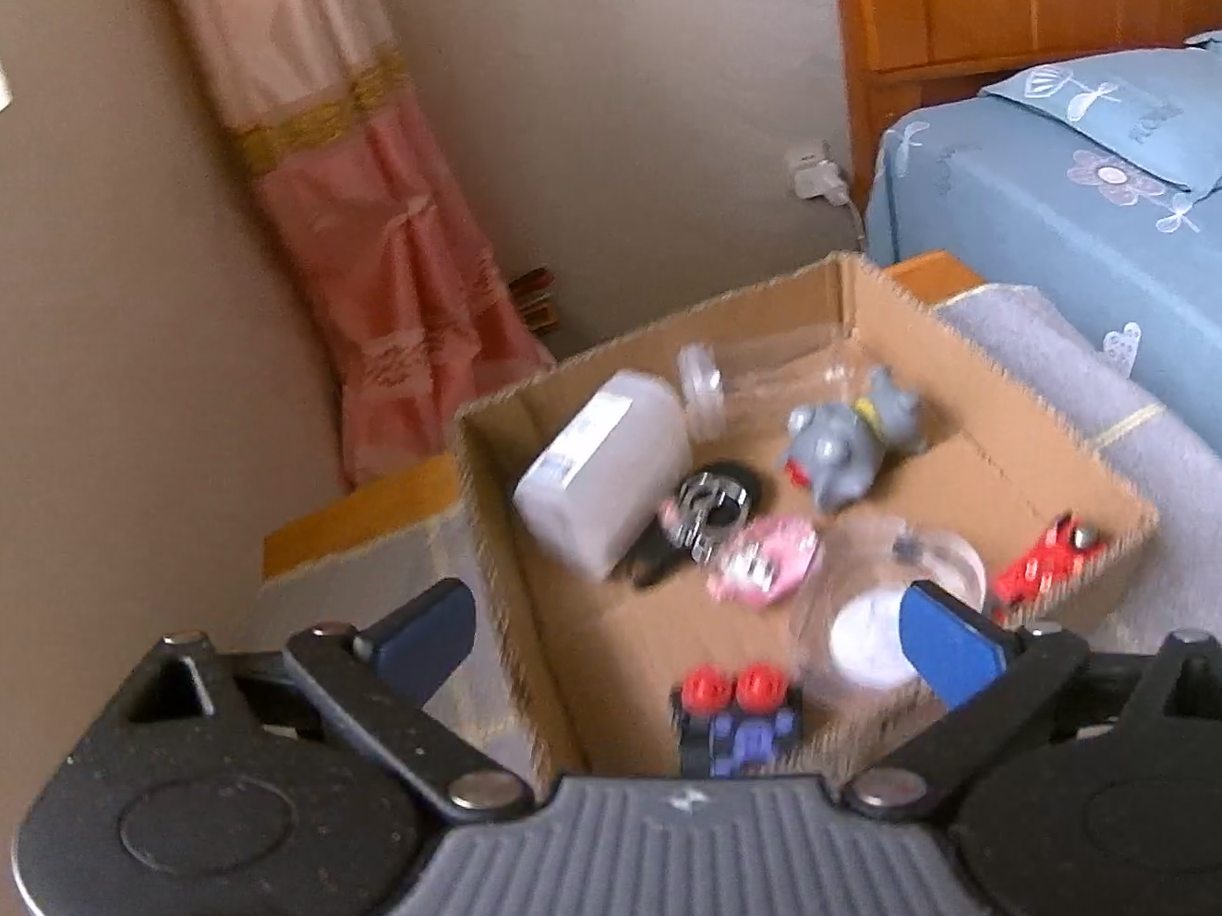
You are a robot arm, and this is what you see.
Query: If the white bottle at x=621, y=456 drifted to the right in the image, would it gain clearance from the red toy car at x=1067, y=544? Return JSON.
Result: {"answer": "no"}
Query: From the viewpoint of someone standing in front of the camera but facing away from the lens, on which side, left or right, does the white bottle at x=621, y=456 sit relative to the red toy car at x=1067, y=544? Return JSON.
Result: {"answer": "left"}
